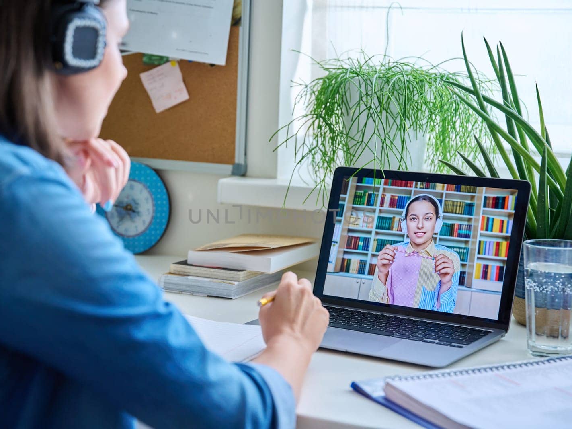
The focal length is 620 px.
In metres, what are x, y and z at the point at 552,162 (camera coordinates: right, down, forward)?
(0.43, -0.08, 1.01)

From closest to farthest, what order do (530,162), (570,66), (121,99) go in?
(530,162), (570,66), (121,99)

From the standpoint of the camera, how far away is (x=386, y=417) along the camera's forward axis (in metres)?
0.65

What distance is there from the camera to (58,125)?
552 mm

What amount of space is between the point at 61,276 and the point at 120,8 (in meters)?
0.32

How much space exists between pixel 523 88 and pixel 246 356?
3.01 feet

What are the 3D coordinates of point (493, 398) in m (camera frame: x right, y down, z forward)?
(0.22, 0.19, 0.66)

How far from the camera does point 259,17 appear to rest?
4.74ft

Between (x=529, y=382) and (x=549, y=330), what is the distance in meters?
0.17

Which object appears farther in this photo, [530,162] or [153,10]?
[153,10]

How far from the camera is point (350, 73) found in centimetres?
119

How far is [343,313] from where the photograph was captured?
100 cm

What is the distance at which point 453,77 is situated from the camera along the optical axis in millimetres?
1210

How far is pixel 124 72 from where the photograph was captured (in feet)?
2.16

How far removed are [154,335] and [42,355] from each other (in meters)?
0.08

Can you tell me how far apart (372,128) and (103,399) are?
86cm

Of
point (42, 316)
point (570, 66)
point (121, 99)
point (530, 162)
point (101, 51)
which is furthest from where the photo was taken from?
point (121, 99)

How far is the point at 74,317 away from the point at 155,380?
0.08 meters

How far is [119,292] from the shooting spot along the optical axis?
1.52 feet

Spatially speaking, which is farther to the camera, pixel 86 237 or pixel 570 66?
pixel 570 66

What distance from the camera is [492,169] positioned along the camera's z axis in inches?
41.8

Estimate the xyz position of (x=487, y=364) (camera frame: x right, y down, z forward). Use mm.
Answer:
(266, 198, 824)

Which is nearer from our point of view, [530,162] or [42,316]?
[42,316]
